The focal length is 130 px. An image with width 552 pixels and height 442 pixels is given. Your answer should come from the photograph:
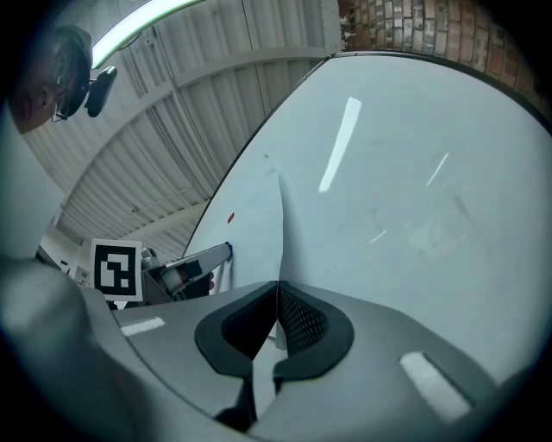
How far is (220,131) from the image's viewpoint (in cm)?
120.3

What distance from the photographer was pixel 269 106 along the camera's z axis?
1.126 meters

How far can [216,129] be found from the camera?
46.31 inches

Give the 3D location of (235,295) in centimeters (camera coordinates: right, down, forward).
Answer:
(-2.7, 5.2, 7.9)

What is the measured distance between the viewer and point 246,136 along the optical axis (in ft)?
4.379

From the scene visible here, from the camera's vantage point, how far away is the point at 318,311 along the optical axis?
6.0cm

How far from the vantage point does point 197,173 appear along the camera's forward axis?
1.501 metres

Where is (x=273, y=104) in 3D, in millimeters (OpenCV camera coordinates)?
(-24, -1210, 1118)

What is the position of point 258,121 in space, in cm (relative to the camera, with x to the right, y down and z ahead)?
(-19.5, -107.6, 122.8)

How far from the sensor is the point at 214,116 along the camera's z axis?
1.054 meters

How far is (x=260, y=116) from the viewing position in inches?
47.05

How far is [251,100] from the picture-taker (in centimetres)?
103.8
